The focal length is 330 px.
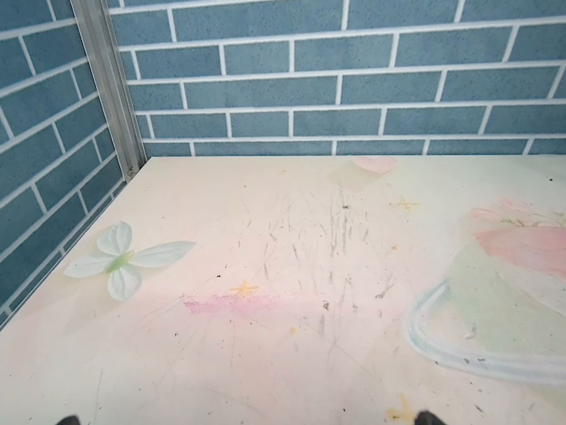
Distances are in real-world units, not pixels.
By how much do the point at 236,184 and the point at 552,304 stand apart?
30.5 centimetres

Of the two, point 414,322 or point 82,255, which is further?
point 82,255

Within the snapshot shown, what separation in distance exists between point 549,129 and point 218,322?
0.47 metres

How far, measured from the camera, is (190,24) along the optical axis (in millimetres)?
421

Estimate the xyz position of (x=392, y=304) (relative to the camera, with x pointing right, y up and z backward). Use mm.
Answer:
(79, -65, -256)

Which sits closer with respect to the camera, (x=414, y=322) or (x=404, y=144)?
(x=414, y=322)

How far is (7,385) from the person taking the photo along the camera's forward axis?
0.20 metres

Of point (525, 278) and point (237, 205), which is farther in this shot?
point (237, 205)

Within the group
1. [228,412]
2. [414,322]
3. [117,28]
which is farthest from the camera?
[117,28]

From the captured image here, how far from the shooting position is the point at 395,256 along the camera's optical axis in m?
0.30

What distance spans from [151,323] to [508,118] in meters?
0.48

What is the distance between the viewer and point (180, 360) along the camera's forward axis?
0.21m

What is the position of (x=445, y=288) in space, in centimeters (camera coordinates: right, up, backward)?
(12.2, -5.5, -26.8)

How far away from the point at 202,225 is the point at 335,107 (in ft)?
0.81

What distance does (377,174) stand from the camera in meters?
0.41

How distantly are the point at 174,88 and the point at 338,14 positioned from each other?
22.9cm

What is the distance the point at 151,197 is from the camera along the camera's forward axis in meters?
0.39

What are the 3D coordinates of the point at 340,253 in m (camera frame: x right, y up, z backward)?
(0.049, -0.035, -0.301)

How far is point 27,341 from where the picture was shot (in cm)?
22.4

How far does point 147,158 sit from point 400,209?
0.38 metres

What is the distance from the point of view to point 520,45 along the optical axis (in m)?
0.42

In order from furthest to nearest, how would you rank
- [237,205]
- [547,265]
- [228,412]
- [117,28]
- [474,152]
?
1. [474,152]
2. [117,28]
3. [237,205]
4. [547,265]
5. [228,412]

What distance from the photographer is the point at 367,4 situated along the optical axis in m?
0.40
